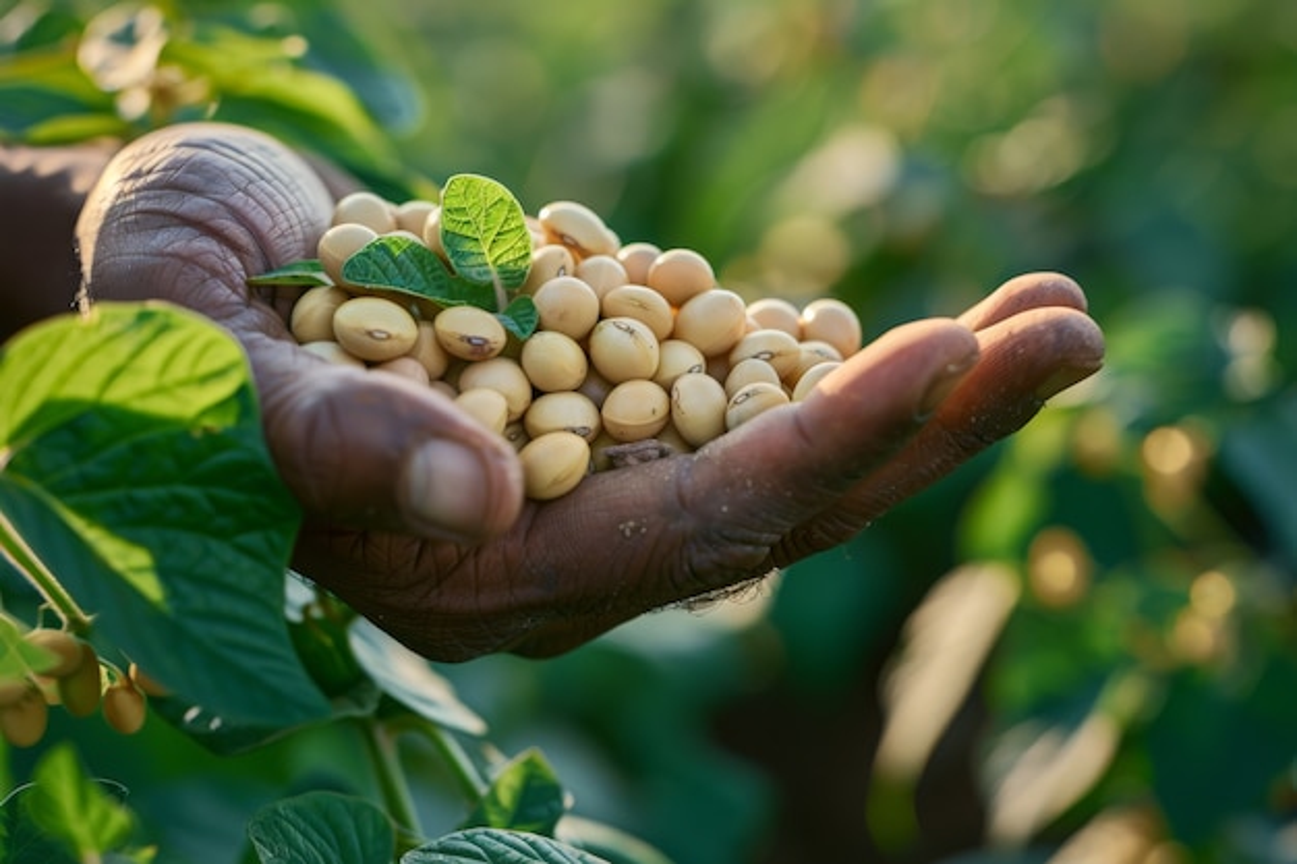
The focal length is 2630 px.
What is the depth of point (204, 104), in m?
0.53
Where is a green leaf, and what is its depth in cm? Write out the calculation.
Pixel: (413, 274)
Edges: (349, 257), (494, 299)
Apparent size = sqrt((494 - 349)**2 + (299 - 257)**2) = 151 px
Physical size ~ 2.4 cm
Distance = focal length * physical size / apparent size = 2630 * 2.4 / 151 = 41.8 cm
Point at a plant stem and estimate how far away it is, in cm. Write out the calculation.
Pixel: (390, 778)
Edges: (369, 717), (415, 842)
Apparent size = sqrt((415 - 369)**2 + (842 - 717)**2) = 133 px
Physical size ~ 2.2 cm
Distance = focal length * physical size / apparent size = 2630 * 2.2 / 133 = 43.5 cm
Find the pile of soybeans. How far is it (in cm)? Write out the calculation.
Pixel: (581, 338)
Edges: (299, 301), (829, 371)
Apparent size = sqrt((829 - 299)**2 + (371 - 301)**2) = 535 px
Physical size ~ 8.7 cm
Distance = focal length * physical size / apparent size = 2630 * 8.7 / 535 = 42.8 cm
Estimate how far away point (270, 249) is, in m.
0.43
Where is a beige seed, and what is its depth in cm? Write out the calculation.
Pixel: (373, 328)
Edges: (334, 320), (417, 338)
Apparent size = sqrt((417 - 334)**2 + (338 - 320)**2) = 85 px
Physical size ~ 1.3 cm
Distance = focal length * physical size / apparent size = 2630 * 1.3 / 85 = 40.2 cm
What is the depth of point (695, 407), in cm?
42.1
